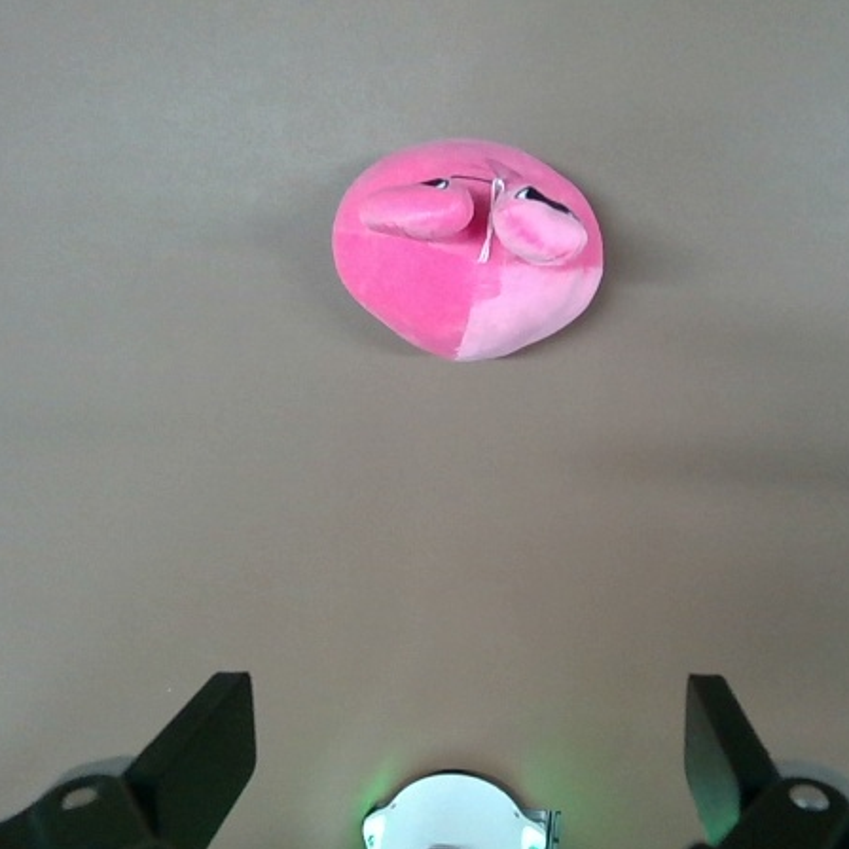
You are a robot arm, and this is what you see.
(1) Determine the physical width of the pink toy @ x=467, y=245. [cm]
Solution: Somewhere near 18.1 centimeters.
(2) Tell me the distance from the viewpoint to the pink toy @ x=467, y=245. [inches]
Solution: 16.9 inches.
